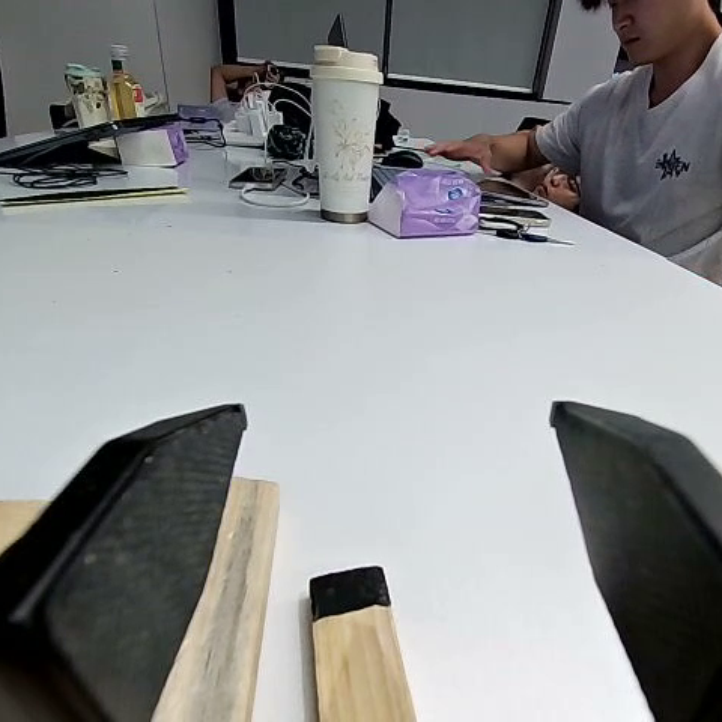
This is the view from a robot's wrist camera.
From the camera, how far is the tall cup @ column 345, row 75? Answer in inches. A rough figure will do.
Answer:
About 20 in.
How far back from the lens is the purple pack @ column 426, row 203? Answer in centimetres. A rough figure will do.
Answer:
54 cm or so.
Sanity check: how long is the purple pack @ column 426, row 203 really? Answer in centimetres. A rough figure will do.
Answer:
Around 13 cm, longest side.
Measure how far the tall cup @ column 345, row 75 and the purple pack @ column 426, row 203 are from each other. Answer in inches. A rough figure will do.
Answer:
Just about 6 in.
